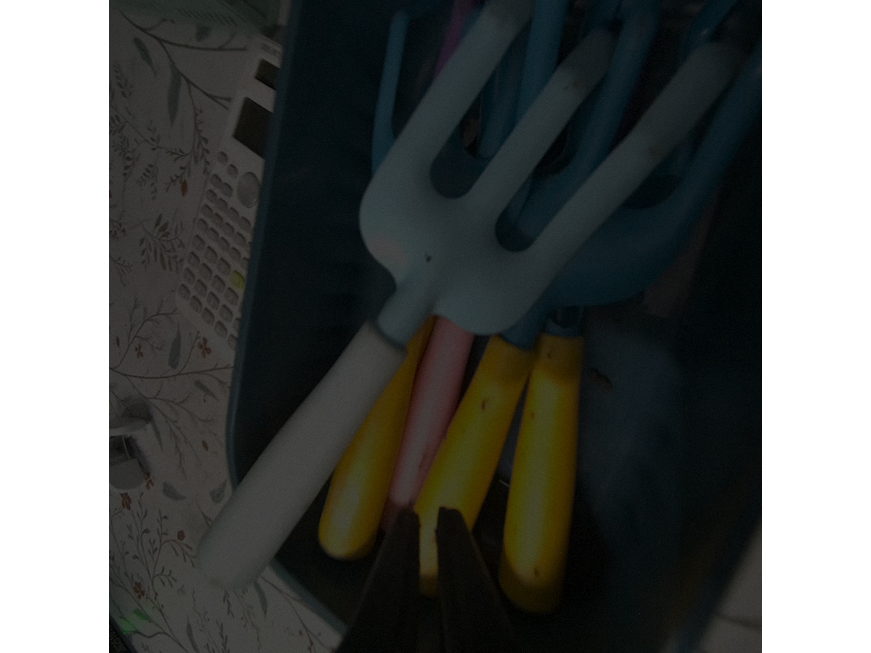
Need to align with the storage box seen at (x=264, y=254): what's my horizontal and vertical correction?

Left: 6.6 centimeters, up: 4.6 centimeters.

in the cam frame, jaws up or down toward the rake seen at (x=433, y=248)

Up.

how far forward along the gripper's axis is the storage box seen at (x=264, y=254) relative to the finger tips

~7.4 centimeters.

